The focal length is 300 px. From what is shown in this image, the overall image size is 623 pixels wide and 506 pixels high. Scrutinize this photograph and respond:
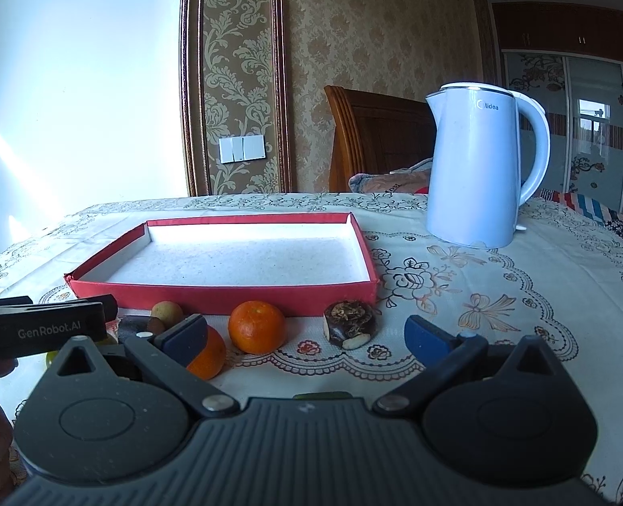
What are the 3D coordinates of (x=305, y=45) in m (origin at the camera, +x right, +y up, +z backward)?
(-0.022, 0.901, -1.068)

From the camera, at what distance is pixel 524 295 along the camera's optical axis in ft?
0.835

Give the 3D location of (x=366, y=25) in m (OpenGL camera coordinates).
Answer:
(0.299, 1.193, -1.216)

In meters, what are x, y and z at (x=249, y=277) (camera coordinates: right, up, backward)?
(-0.067, -0.027, -0.320)

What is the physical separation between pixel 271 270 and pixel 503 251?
315 mm

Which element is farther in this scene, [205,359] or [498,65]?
[498,65]

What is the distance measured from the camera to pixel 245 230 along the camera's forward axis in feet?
1.363

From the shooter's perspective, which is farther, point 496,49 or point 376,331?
point 496,49

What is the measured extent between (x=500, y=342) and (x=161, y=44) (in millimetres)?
1161

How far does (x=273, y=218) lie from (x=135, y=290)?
0.728ft

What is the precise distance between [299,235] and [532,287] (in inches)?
12.19

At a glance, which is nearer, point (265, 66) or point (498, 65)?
point (265, 66)

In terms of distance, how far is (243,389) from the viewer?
0.181 m

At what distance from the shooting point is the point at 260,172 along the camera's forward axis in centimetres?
109.5

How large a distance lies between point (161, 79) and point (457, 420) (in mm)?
1102

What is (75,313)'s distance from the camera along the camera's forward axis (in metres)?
0.110

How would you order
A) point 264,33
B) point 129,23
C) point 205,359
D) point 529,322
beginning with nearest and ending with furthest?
point 205,359 → point 529,322 → point 129,23 → point 264,33

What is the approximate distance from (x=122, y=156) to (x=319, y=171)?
0.837m

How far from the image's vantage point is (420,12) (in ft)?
4.639

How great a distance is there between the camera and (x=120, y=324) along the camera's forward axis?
19.1 centimetres

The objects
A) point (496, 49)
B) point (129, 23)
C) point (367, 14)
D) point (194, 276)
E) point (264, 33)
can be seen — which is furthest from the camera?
point (496, 49)

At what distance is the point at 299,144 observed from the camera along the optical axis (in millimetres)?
1214

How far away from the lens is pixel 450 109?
0.353m
